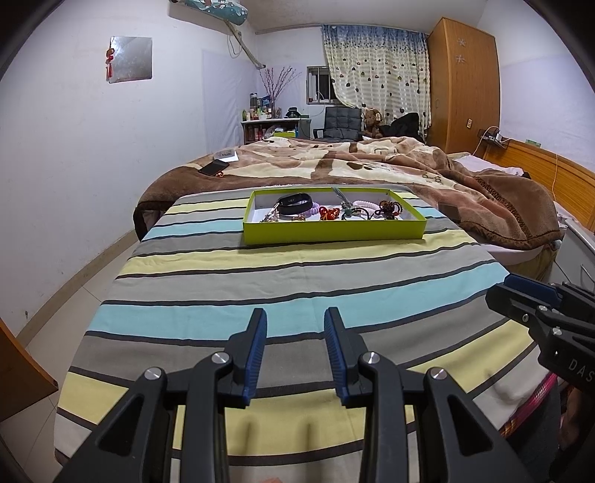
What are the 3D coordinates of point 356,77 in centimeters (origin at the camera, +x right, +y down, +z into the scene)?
(73.7, -209.0, 201.8)

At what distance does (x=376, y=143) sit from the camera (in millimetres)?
1375

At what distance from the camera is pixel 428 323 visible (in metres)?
0.189

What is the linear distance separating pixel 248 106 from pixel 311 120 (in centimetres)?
80.2

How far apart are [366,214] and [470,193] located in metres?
0.785

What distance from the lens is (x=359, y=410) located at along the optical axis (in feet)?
0.418

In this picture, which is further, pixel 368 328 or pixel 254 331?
pixel 368 328

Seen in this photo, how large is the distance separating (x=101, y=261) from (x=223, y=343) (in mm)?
1502

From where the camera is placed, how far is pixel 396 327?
19.1cm

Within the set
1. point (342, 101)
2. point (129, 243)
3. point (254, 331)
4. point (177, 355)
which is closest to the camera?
point (254, 331)

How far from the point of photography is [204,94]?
163.5 cm

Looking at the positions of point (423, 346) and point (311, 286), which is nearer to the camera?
point (423, 346)

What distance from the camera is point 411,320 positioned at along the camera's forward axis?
0.196 metres

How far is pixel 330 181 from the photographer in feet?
2.521

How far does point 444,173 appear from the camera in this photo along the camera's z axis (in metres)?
1.004

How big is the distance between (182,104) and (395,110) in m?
2.279

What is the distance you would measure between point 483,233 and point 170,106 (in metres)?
2.084

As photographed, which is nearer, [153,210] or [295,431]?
[295,431]

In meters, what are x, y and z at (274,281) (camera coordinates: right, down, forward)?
(-0.022, 0.028, 0.252)

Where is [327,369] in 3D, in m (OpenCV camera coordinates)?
(0.025, 0.087, 0.158)

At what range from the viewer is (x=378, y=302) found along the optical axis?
220 millimetres

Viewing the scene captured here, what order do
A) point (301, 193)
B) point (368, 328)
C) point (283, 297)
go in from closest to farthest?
point (368, 328) < point (283, 297) < point (301, 193)

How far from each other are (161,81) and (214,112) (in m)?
0.754
